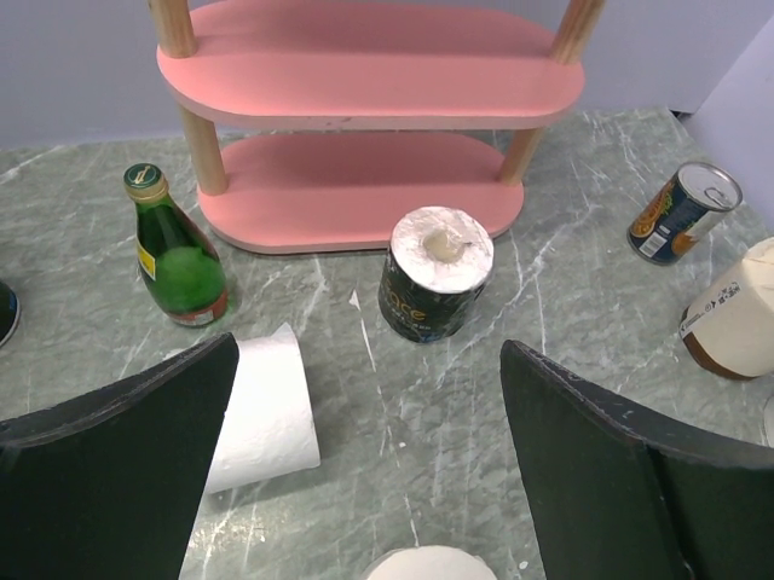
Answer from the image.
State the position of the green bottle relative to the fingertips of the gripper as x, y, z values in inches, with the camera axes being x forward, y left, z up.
[9.9, 6.6, 1.5]

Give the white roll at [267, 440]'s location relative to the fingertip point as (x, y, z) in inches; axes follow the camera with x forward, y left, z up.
[7.5, 3.1, -3.5]

